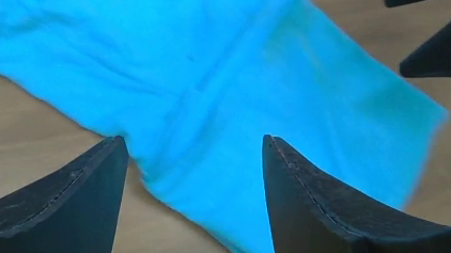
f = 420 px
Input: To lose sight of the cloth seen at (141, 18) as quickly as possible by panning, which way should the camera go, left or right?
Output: right
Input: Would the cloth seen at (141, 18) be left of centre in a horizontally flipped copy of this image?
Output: no
